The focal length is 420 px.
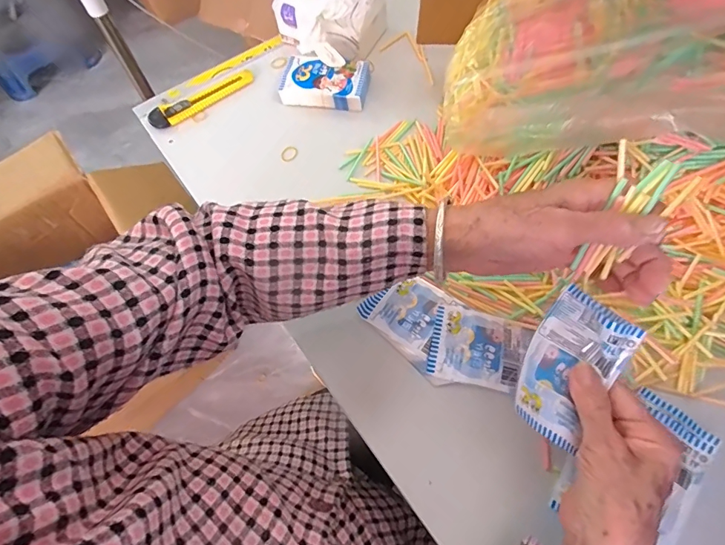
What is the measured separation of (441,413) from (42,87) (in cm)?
191.1

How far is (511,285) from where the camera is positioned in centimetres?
40.4

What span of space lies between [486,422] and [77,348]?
0.323 m

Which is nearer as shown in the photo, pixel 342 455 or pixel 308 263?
pixel 308 263

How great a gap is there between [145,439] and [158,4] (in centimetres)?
191.3

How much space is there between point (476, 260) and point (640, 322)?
207mm

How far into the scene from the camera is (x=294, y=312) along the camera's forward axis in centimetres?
32.9

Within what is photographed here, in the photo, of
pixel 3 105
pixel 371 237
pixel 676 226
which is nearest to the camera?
pixel 371 237

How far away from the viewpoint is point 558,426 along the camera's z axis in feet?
0.928

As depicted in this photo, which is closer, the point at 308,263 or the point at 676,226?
the point at 308,263

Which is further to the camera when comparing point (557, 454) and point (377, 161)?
point (377, 161)

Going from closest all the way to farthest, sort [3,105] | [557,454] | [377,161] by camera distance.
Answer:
[557,454] < [377,161] < [3,105]

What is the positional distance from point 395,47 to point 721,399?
54.4 cm

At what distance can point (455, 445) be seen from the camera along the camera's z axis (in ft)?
1.255

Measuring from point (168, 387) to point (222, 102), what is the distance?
52.3 cm

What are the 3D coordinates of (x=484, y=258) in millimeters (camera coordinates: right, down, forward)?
(81, -9, 279)

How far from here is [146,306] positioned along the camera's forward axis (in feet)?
0.821

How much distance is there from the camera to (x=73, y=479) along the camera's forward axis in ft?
0.647

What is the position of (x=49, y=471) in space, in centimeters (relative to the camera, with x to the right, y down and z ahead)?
(-13.7, 8.7, 18.5)

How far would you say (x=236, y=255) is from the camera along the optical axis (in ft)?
0.963

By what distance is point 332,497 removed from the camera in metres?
0.349

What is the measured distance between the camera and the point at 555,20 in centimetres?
44.1

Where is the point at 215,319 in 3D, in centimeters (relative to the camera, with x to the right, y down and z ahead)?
(-10.9, 3.5, 31.1)
